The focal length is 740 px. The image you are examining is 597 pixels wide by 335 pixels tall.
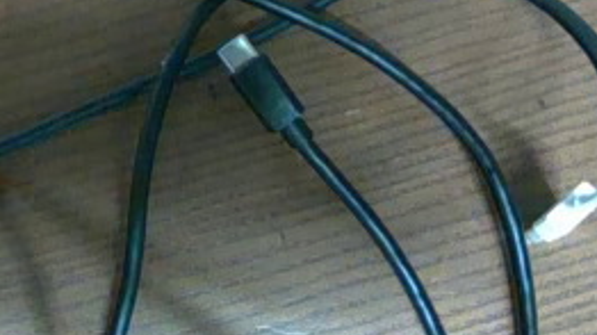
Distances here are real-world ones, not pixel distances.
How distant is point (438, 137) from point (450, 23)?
32 mm

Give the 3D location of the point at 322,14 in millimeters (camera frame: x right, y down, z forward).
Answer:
(6, -42, 205)

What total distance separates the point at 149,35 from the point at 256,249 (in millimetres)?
64

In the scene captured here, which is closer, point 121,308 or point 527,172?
point 121,308

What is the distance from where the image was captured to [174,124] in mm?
195

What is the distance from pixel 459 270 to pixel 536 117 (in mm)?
47

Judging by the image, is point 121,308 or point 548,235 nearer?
point 121,308

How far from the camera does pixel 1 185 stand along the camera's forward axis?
186mm

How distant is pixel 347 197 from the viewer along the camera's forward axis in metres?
0.20

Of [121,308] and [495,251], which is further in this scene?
[495,251]

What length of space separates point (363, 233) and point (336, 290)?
0.02 m

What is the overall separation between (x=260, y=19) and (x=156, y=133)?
0.04m

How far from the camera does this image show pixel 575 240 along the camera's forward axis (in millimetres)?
209

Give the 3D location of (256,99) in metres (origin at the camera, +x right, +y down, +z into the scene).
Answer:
(-0.011, -0.017, 0.183)

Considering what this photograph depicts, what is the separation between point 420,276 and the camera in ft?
0.66

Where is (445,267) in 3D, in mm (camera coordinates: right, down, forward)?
(37, 26, 203)

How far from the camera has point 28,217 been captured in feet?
0.61

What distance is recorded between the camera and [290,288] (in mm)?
196

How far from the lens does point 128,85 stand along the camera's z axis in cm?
19.2

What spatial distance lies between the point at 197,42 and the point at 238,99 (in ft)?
0.06

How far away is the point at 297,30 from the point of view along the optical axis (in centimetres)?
20.4
